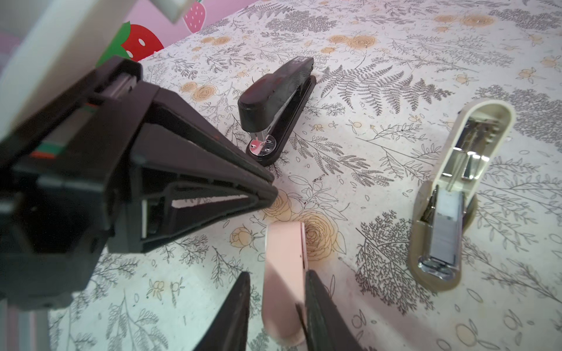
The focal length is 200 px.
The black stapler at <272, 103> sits 0.13m from the gripper's fingertips.
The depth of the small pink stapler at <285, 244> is 0.12m.
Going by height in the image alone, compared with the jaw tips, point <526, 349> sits lower.
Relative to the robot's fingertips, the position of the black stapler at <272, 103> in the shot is higher.
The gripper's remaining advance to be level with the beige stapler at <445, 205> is 0.04m.
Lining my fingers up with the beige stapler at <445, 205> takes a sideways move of 0.11m to the right.
